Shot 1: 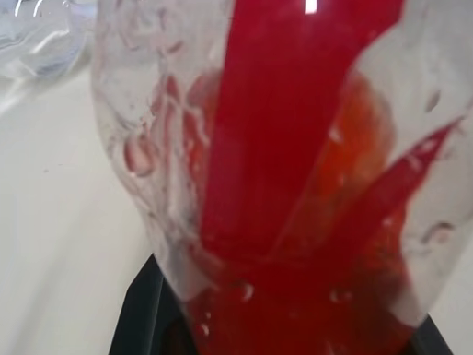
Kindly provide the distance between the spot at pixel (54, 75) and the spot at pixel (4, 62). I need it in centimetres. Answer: 3
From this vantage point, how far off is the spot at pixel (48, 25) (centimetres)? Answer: 23
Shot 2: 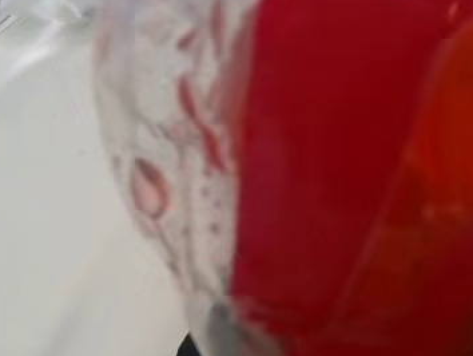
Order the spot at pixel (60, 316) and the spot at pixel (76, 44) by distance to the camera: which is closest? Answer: spot at pixel (60, 316)
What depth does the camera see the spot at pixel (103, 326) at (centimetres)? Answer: 16
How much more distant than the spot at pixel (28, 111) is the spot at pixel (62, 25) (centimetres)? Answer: 4
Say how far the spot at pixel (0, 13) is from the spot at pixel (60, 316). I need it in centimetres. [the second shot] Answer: 20
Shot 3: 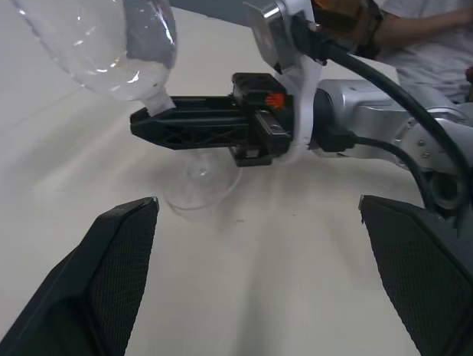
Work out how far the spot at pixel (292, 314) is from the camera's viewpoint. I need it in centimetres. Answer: 19
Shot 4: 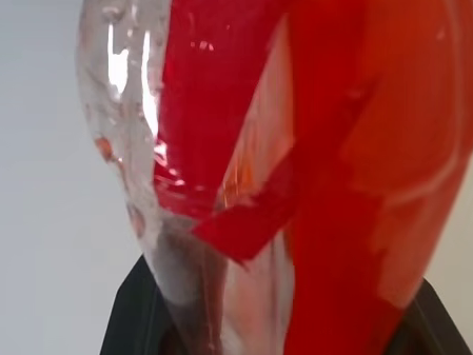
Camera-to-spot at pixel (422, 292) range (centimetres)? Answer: 7
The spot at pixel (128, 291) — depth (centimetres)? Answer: 7
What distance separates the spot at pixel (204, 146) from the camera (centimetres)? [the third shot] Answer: 20
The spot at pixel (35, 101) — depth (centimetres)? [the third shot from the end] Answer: 25
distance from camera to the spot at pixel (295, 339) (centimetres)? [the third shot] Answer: 18
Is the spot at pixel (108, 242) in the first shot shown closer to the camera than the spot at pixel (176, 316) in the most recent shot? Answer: No.
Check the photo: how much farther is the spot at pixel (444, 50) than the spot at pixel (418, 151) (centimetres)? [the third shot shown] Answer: 69
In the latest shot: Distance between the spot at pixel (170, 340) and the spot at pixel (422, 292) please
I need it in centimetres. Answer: 4
